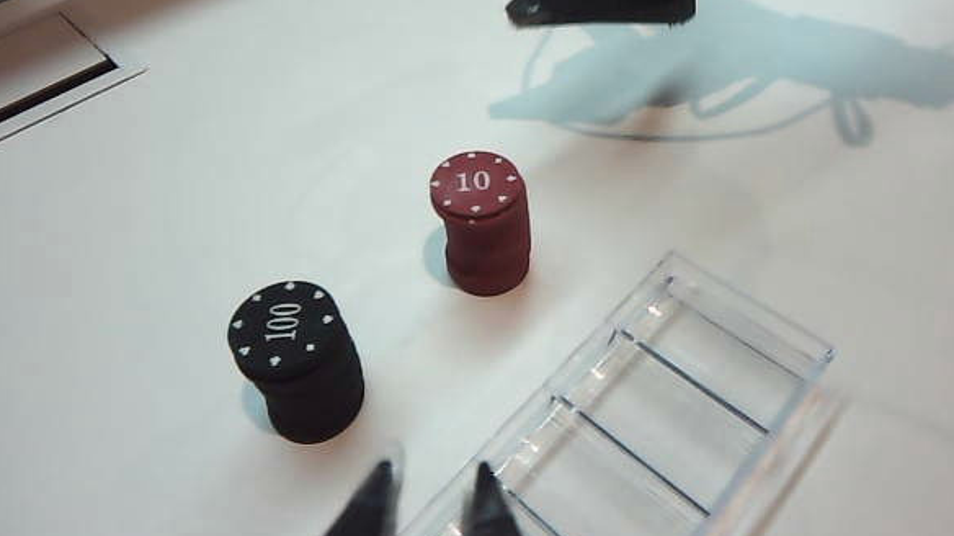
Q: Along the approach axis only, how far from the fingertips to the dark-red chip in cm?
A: That'd be 21.5 cm.
